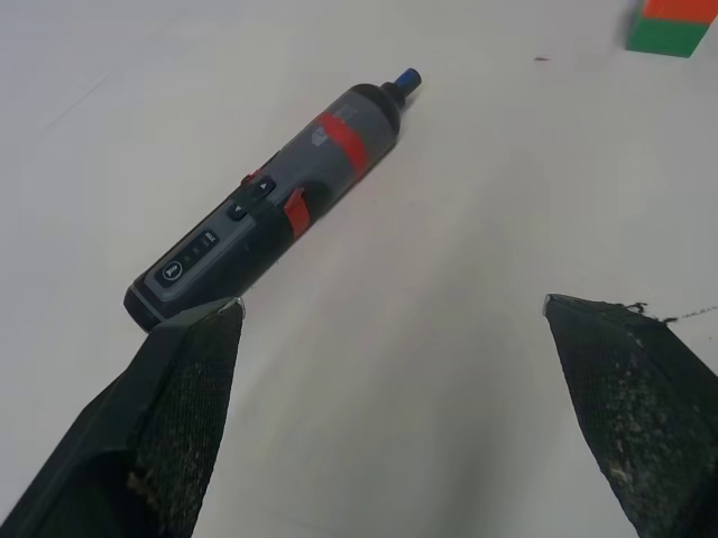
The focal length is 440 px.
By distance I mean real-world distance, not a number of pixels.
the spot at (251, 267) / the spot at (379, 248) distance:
0.061 meters
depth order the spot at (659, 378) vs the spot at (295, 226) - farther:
the spot at (295, 226)
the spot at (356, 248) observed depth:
0.216 meters
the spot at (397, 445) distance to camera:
0.171 meters
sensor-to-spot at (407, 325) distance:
0.194 meters
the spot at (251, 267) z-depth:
0.202 meters
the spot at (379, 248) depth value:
0.214 meters
